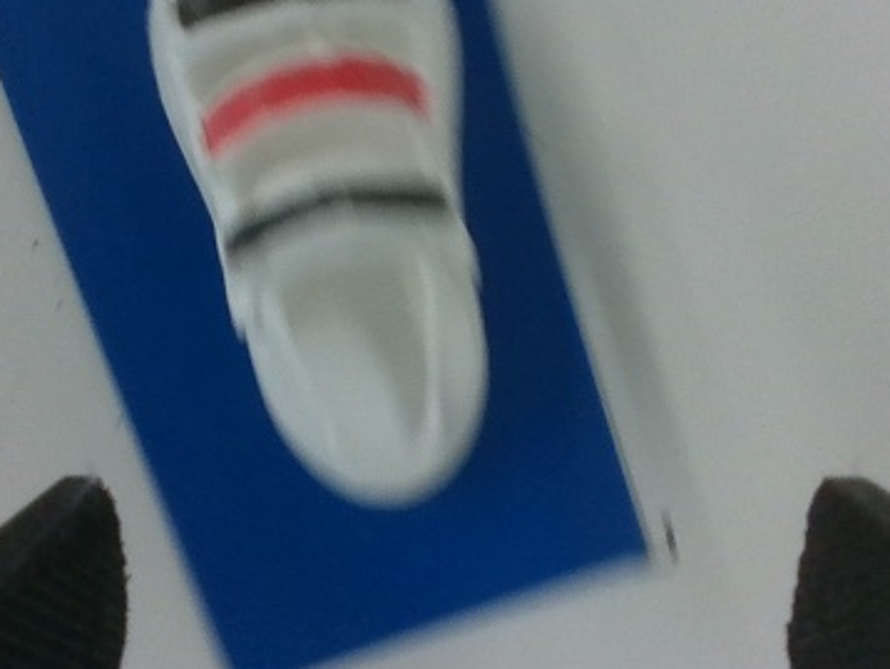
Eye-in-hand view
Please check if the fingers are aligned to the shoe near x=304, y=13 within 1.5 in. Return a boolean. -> False
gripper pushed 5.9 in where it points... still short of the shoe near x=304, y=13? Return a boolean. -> False
